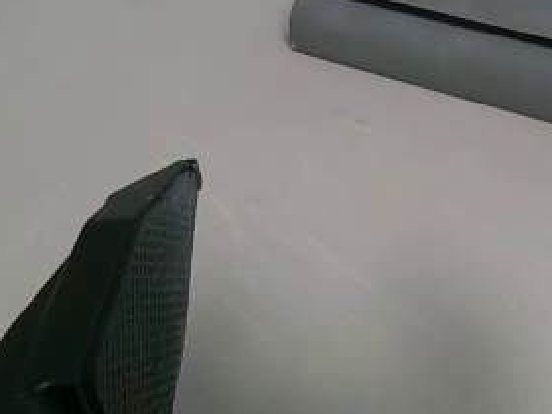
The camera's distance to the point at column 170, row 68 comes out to 34 centimetres.
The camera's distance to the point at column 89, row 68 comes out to 35 centimetres.
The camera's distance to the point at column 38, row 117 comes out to 33 centimetres.
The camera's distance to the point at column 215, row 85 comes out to 33 centimetres.
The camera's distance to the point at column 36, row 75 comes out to 35 centimetres.
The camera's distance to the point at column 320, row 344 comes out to 24 centimetres.
